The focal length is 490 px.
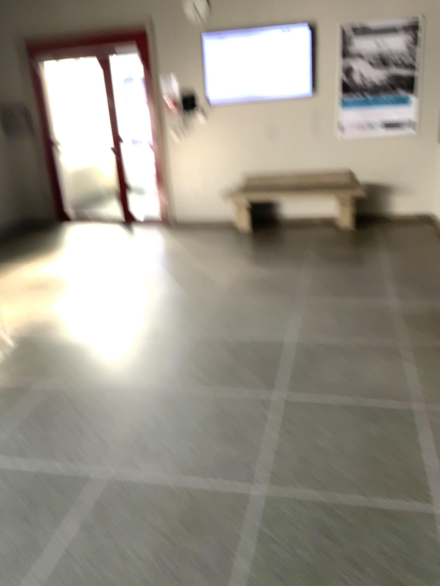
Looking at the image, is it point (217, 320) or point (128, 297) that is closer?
point (217, 320)

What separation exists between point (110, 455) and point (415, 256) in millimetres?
3577

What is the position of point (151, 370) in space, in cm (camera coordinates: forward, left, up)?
(300, 42, -48)

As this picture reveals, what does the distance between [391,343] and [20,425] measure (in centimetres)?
220

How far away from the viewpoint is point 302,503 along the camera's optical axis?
1907 millimetres

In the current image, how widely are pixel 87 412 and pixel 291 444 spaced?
110 centimetres

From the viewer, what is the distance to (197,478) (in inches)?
82.0

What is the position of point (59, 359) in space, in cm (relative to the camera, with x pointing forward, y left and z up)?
(325, 106, -45)

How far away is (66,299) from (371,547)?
330cm

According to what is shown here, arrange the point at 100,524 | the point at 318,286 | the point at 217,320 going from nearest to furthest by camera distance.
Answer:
the point at 100,524 → the point at 217,320 → the point at 318,286

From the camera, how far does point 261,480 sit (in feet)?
6.70

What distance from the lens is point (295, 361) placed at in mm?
2967

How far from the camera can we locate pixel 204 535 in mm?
1803

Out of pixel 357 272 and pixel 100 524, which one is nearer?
pixel 100 524

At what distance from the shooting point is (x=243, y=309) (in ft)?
12.5

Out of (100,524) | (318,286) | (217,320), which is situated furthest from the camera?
(318,286)

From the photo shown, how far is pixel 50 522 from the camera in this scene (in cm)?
193

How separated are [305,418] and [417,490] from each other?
2.04ft

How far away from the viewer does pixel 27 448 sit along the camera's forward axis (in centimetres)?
238

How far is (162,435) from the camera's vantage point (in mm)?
2391

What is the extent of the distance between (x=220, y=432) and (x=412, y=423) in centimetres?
91

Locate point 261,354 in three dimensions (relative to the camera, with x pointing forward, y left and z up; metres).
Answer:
(3.08, -0.25, -0.40)
